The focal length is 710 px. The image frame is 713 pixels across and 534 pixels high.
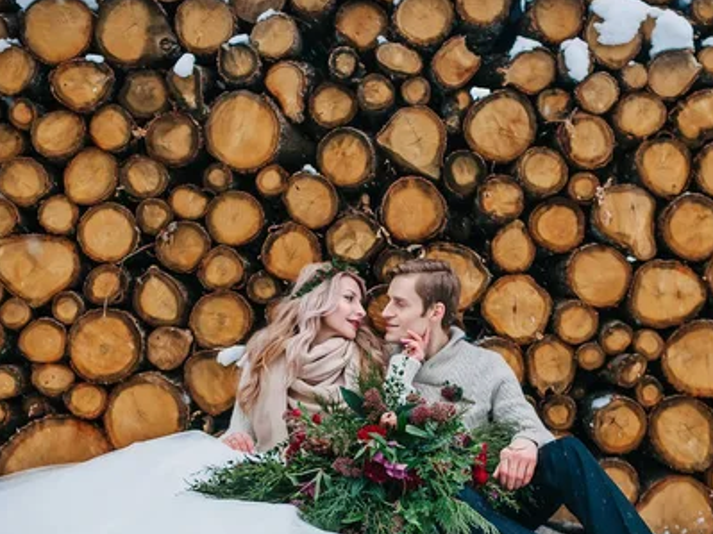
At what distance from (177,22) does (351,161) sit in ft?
2.96

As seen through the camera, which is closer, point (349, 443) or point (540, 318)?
point (349, 443)

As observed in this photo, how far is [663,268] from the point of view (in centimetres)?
291

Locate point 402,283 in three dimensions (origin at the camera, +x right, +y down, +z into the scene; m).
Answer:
(0.18, 0.06, 2.72)

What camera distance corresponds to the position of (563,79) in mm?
2950

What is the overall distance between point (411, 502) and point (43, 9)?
7.88ft

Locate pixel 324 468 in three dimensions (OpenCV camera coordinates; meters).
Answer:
(-0.09, 0.58, 2.05)

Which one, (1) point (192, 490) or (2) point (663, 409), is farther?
(2) point (663, 409)

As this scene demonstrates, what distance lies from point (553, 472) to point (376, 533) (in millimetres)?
672

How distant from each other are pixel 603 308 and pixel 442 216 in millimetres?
789

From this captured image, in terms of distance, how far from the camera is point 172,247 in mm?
2986

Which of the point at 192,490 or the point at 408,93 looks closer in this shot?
the point at 192,490

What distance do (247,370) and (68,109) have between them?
1.29 metres

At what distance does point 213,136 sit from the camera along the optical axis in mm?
2958

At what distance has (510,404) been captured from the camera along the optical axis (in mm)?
2496

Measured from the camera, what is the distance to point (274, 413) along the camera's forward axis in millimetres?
2669

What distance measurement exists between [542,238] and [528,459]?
42.4 inches

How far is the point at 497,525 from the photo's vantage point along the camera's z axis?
6.99ft

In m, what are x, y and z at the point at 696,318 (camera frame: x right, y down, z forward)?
(1.44, 0.22, 2.94)

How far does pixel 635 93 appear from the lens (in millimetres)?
2949

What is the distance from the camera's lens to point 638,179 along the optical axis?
2.94 meters
